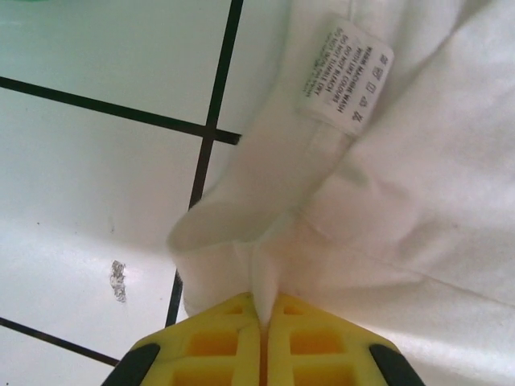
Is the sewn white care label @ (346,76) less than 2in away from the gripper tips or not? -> No
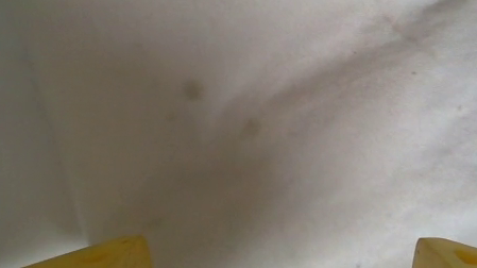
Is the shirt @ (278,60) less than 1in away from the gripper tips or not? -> No
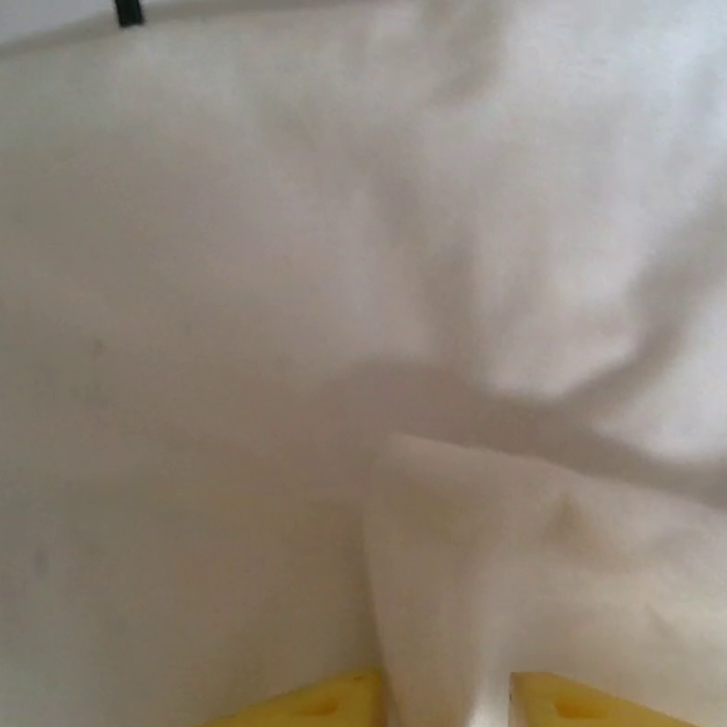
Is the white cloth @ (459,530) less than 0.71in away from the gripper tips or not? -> No
